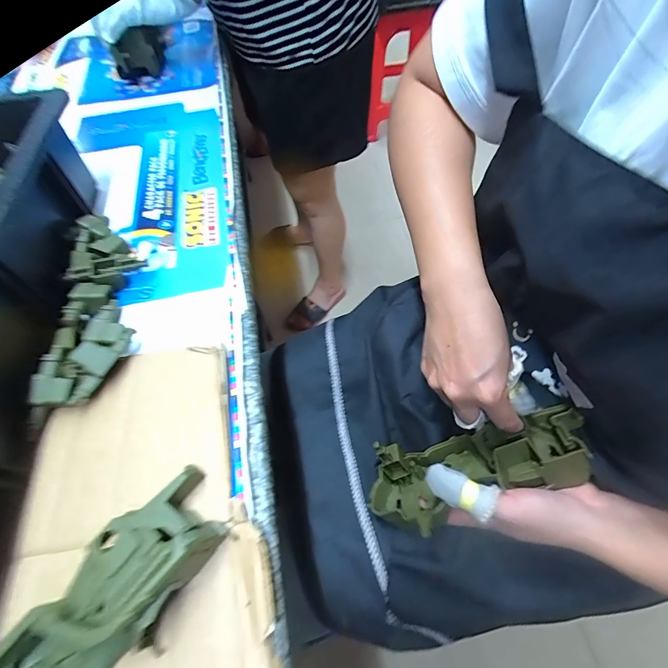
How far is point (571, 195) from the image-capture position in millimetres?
196

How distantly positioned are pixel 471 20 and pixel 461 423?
285 mm

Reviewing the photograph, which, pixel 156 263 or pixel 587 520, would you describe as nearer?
pixel 587 520

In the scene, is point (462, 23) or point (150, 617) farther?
point (462, 23)

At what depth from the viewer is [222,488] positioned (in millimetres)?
227

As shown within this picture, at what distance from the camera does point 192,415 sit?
25.0 cm

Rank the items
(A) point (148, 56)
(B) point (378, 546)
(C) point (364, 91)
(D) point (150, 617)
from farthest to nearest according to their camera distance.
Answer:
(C) point (364, 91) → (A) point (148, 56) → (B) point (378, 546) → (D) point (150, 617)

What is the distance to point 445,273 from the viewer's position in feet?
0.828

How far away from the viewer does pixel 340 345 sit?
0.414 meters

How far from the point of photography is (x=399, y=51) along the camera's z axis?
4.606 feet

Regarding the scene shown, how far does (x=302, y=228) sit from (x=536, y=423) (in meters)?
1.112

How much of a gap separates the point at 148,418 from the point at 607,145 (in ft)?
1.081

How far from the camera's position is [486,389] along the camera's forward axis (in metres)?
0.241

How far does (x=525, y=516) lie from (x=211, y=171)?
0.456m

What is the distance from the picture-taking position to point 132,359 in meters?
0.280

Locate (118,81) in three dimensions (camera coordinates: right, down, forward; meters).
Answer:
(-0.319, -0.375, 0.515)

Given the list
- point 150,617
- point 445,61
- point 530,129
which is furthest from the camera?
point 445,61

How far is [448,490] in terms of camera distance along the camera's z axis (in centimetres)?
26.8

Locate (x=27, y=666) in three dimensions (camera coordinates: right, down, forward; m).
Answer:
(-0.155, 0.168, 0.175)

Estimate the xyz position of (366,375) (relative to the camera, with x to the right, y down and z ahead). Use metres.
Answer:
(0.037, 0.047, 0.398)

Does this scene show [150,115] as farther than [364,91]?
No

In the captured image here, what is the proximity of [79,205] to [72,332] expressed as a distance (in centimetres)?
13.7

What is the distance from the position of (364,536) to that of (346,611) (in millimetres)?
61
